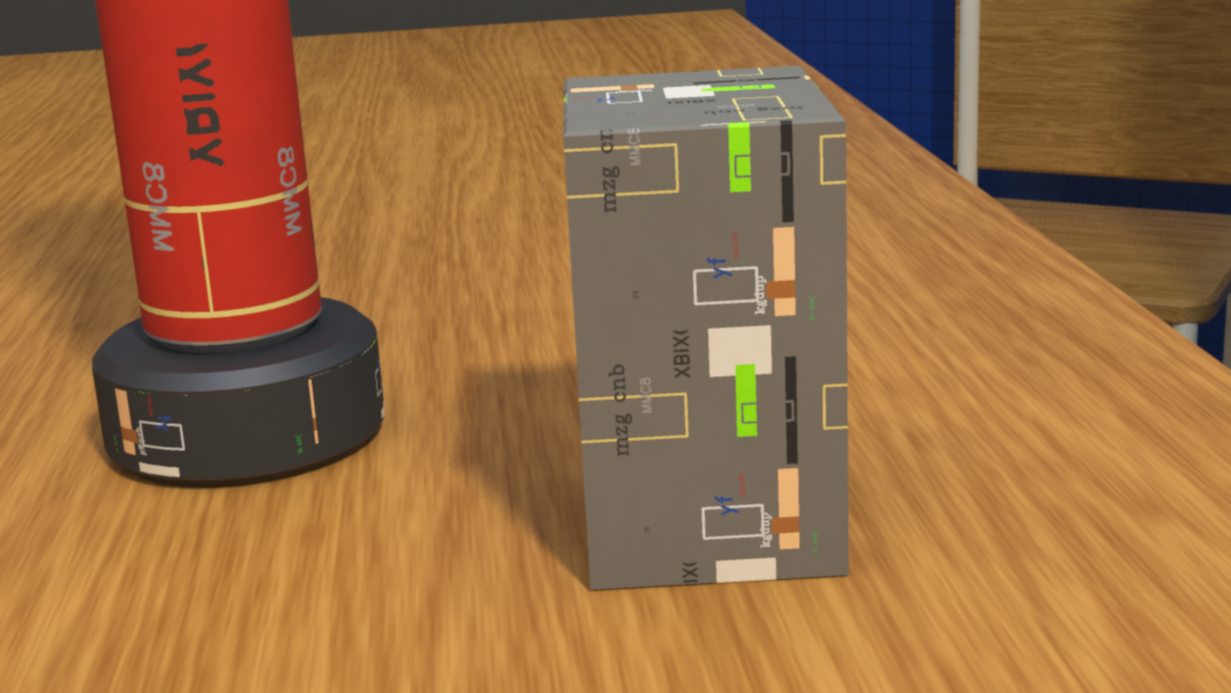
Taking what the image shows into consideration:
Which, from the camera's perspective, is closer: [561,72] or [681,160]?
[681,160]

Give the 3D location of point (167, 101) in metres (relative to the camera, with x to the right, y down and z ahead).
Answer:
(-0.123, -0.067, 0.464)

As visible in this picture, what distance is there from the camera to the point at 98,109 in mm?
1105

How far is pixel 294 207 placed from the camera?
19.28 inches

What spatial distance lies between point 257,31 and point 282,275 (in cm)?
7.0

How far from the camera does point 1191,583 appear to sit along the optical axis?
1.314ft

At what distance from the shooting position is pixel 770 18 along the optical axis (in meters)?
2.650

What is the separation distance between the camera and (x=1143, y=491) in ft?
1.483

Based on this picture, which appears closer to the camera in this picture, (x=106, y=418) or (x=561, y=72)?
(x=106, y=418)

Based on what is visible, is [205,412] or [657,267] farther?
[205,412]

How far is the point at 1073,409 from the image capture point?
0.511 metres

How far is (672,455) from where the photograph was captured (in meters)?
0.401

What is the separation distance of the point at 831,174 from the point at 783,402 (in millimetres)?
55

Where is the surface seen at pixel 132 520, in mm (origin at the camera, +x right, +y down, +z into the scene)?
(-134, 48, 467)

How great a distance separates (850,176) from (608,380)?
448 millimetres

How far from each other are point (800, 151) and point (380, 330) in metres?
0.277

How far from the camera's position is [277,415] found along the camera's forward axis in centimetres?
48.0
